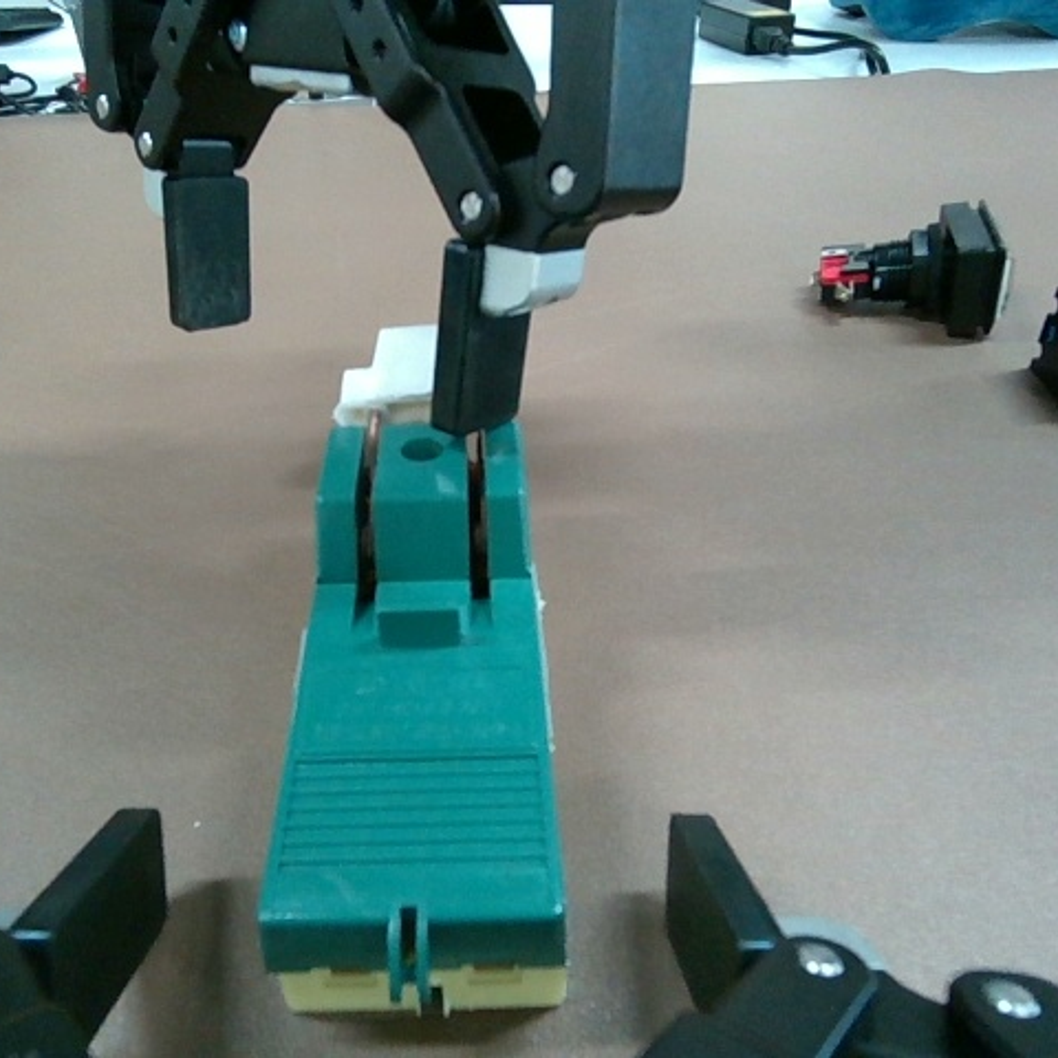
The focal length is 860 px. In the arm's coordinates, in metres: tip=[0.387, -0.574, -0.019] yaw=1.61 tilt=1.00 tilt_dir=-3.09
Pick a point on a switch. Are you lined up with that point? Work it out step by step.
Switch: pixel (419, 730)
Going straight down, the gripper lands at: (413, 861)
Gap right in the picture: about 0.004 m
Gap up in the picture: about -0.003 m
Picture right, in the arm's axes = (cos(yaw), sin(yaw)) = (cos(1.61), sin(1.61)) = (-0.039, 0.999)
Picture up, in the arm's axes = (-sin(yaw), cos(yaw)) = (-0.999, -0.039)
Move = gap right * picture right + gap up * picture up = 0.004 * (-0.039, 0.999) + (-0.003) * (-0.999, -0.039) = (0.003, 0.004) m
Goal = tip + move = (0.387, -0.574) + (0.003, 0.004) = (0.390, -0.570) m
Distance to move = sqrt(0.003^2 + 0.004^2) = 0.005 m
Lined up (within 0.02 m)? 0.005 < 0.02, so yes
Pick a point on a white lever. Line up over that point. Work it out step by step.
White lever: pixel (397, 364)
Going straight down, the gripper lands at: (413, 861)
Gap right in the picture: about -0.003 m
Gap up in the picture: about 0.086 m
Picture right, in the arm's axes = (cos(yaw), sin(yaw)) = (cos(1.61), sin(1.61)) = (-0.039, 0.999)
Picture up, in the arm's axes = (-sin(yaw), cos(yaw)) = (-0.999, -0.039)
Move = gap right * picture right + gap up * picture up = -0.003 * (-0.039, 0.999) + 0.086 * (-0.999, -0.039) = (-0.086, -0.006) m
Goal = tip + move = (0.387, -0.574) + (-0.086, -0.006) = (0.301, -0.580) m
Distance to move = sqrt((-0.086)^2 + (-0.006)^2) = 0.086 m
Lined up to begin with (within 0.02 m)? 0.086 >= 0.02, so no
